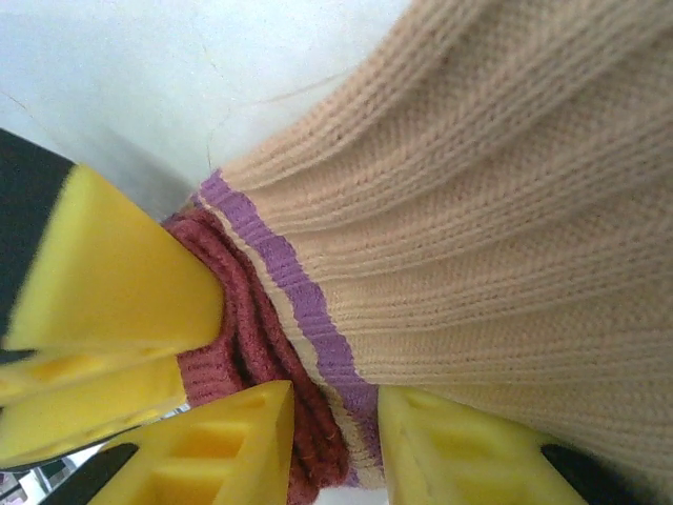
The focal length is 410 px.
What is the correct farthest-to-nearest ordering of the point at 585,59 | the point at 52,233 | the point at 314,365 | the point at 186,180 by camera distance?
the point at 186,180 > the point at 314,365 > the point at 52,233 > the point at 585,59

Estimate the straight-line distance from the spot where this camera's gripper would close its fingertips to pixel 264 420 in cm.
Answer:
2.6

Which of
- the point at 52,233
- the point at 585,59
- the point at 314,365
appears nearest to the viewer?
the point at 585,59

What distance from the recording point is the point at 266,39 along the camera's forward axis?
7.8cm

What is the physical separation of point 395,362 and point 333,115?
4.5cm

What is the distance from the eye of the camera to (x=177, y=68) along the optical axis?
98mm

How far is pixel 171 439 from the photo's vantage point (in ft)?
0.21

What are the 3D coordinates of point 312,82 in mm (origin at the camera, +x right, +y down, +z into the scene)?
(-4, -31, 75)

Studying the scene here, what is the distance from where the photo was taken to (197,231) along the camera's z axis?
93 millimetres

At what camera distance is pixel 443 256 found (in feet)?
0.20

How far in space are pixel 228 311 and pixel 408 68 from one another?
0.07m

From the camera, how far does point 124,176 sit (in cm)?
13.7

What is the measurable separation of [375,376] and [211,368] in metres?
0.04

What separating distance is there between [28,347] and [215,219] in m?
0.04

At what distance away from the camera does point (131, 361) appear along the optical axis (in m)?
0.09

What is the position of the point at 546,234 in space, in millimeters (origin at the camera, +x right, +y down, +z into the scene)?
(28, -2, 54)

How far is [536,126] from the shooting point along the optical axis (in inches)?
1.98

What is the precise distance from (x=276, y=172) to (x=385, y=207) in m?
0.02

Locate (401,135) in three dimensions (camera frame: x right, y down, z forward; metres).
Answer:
(0.009, -0.016, 0.057)

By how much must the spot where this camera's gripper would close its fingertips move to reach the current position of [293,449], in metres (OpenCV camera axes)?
(-0.011, 0.012, 0.001)

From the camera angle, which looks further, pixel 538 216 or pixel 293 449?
pixel 293 449

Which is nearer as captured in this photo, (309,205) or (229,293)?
(309,205)

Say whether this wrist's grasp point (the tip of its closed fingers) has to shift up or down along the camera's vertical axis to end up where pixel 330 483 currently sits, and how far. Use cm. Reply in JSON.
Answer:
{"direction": "down", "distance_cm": 2.2}

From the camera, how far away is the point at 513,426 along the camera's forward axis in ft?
0.23

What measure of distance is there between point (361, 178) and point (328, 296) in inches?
1.06

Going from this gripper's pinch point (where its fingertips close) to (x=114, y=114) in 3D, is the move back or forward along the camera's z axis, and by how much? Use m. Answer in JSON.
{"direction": "forward", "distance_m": 0.031}

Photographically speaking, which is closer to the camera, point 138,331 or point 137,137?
point 138,331
